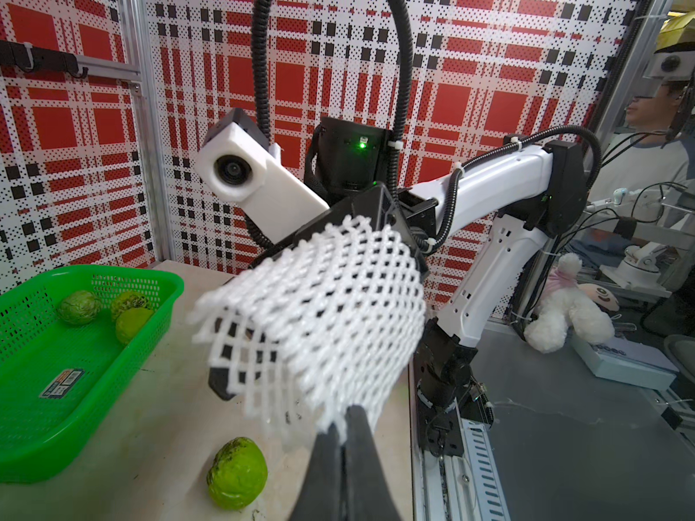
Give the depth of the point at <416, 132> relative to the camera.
Approximately 66.0 cm.
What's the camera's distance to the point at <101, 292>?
Approximately 60.2 cm.
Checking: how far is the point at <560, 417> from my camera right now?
Approximately 56.0 cm.
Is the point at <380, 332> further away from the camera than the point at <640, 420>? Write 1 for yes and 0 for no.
0
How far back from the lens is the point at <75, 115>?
Approximately 58.0 cm.
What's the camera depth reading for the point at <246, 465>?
Approximately 35.4 cm.
